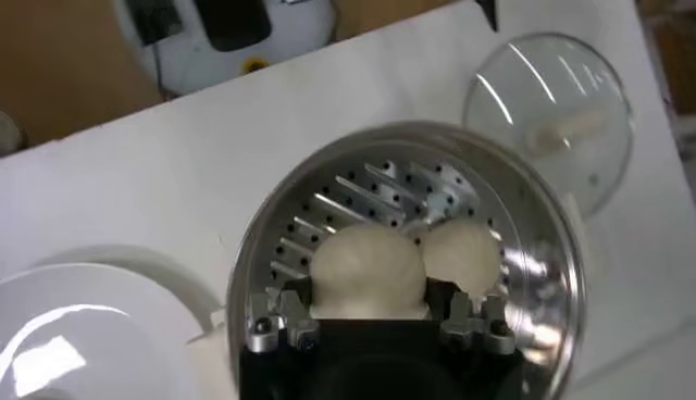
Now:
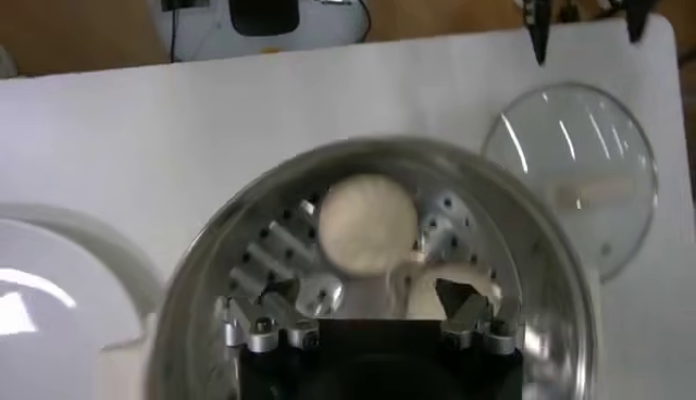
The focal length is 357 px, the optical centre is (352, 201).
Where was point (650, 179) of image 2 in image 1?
[627, 106]
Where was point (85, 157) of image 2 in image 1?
[121, 195]
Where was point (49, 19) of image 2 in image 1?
[40, 77]
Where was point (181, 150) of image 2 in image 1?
[200, 172]
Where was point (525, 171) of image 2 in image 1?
[510, 122]
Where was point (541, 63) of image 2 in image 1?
[497, 27]
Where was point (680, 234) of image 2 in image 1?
[665, 150]
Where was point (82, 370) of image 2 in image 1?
[161, 375]
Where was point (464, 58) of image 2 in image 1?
[432, 33]
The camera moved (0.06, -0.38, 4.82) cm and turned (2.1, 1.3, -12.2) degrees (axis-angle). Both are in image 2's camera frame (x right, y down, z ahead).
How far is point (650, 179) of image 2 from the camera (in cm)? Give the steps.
In image 1: (627, 106)
Lens distortion: small
Corrected for the turn = (627, 106) rotated by (-2.1, -1.3, 12.2) degrees = (625, 179)
Disparity in x = 625 - 650 = -25 px
Pixels from centre = 625 - 352 = 273 px
Depth = (focal length * move right - pixels from centre * move ahead) / disparity = (357 * 0.06 - 273 * 4.82) / (-25) = (21.42 - 1315.86) / (-25) = -1294.44 / (-25) = 51.8 cm
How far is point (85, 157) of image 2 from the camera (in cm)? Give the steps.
In image 1: (121, 195)
Lens distortion: small
Corrected for the turn = (121, 195) rotated by (-2.1, -1.3, 12.2) degrees = (115, 158)
Disparity in x = 115 - 85 = 30 px
Pixels from centre = 115 - 352 = -237 px
Depth = (focal length * move right - pixels from centre * move ahead) / disparity = (357 * 0.06 - (-237) * 4.82) / 30 = (21.42 - (-1142.34)) / 30 = 1163.76 / 30 = 38.8 cm
